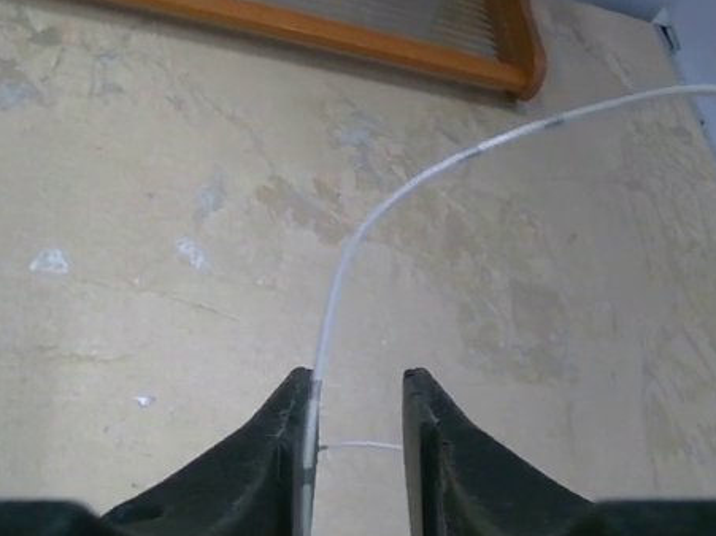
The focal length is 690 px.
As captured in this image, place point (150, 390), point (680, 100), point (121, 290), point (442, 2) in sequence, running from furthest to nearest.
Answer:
1. point (680, 100)
2. point (442, 2)
3. point (121, 290)
4. point (150, 390)

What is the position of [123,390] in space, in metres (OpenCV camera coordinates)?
(-0.110, 0.058, 0.321)

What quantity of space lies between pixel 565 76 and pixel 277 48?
258 millimetres

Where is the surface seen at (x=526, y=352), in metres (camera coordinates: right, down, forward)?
(0.103, 0.052, 0.419)

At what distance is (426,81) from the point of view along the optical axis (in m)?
0.519

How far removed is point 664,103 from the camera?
2.063 ft

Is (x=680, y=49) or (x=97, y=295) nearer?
(x=97, y=295)

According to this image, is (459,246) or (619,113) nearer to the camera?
(459,246)

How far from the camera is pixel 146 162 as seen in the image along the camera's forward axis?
39.4cm

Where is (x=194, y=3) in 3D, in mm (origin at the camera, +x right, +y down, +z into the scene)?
(-102, -164, 440)

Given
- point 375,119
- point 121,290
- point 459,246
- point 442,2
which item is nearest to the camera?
point 121,290

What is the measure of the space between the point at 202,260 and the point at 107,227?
0.051m

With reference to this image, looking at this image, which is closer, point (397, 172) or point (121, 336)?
point (121, 336)

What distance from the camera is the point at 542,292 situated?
450mm

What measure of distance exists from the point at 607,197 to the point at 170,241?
332mm

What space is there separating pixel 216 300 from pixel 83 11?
0.212m

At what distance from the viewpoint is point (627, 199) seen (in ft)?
1.756

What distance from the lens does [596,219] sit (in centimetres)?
50.9

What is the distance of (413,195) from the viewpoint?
45.4 cm

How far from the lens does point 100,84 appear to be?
1.347 ft

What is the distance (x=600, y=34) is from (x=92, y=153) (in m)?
0.484

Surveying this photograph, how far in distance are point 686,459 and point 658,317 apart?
4.03 inches

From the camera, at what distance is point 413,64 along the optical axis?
1.620ft
